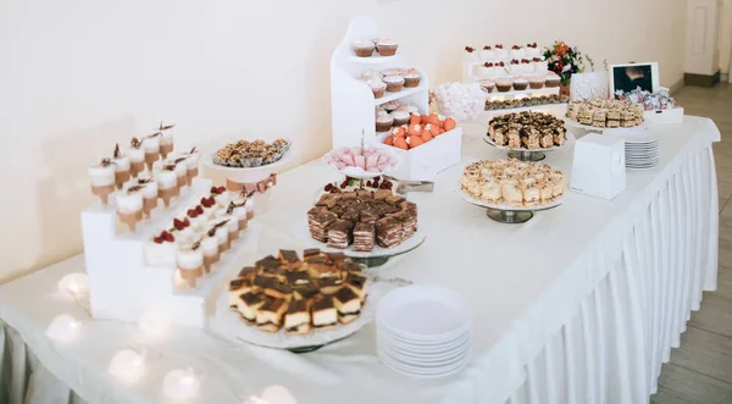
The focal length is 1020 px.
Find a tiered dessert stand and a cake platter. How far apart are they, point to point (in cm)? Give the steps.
Tiered dessert stand: pixel (366, 104), depth ≈ 304.9 cm
Cake platter: pixel (294, 343), depth ≈ 208.5 cm
Offset in the image plane ≈ 59.9 cm
Depth offset = 304.9 − 208.5 = 96.4 cm
Straight-line distance = √(offset in the image plane² + depth offset²) = √(59.9² + 96.4²) = 113.5 cm
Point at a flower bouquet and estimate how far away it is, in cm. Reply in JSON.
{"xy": [565, 61], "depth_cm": 380.1}
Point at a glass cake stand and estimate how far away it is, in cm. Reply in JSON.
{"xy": [509, 210], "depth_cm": 263.9}
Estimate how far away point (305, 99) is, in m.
3.272
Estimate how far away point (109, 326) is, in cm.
224.4
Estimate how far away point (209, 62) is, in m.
2.879
